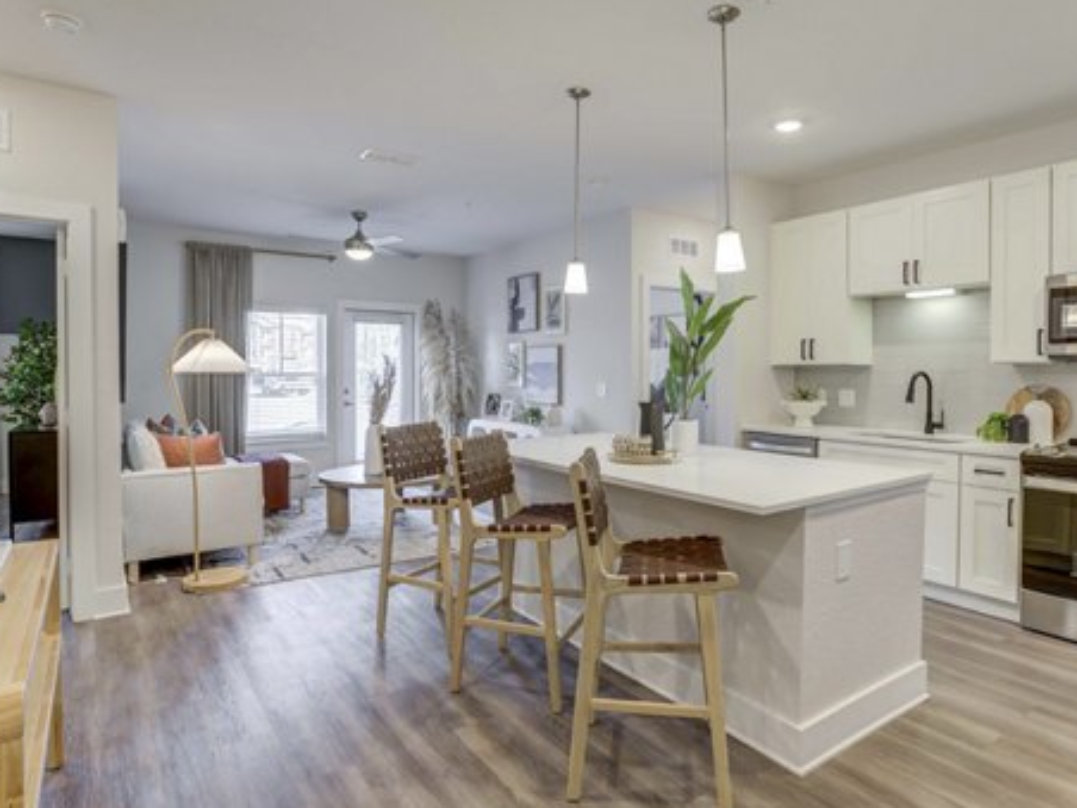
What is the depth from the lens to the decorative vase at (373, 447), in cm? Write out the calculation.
Edges: (373, 424), (373, 477)
Physical span parallel to the image plane ≈ 39.7 cm
Apparent span = 477 − 424 = 53 px
Focal length ≈ 710 px
Depth = focal length × physical span ÷ apparent span = 710 × 39.7 ÷ 53 = 531.8 cm
